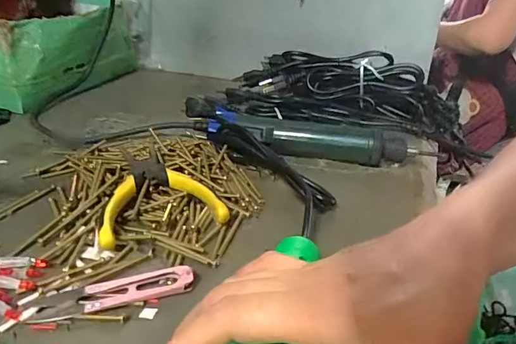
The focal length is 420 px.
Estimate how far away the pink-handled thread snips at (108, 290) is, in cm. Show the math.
Edges: (24, 319), (194, 280)
True span parallel to the image plane ≈ 11.5 cm
Apparent span = √((194 − 24)² + (319 − 280)²) = 174 px
Distance from the camera = focal length × true span / apparent span = 420 × 11.5 / 174 = 27.8 cm
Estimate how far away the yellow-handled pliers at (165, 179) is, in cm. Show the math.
Edges: (98, 238), (228, 208)
True span parallel to the image plane ≈ 11.8 cm
Apparent span = √((228 − 98)² + (238 − 208)²) = 133 px
Distance from the camera = focal length × true span / apparent span = 420 × 11.8 / 133 = 37.3 cm
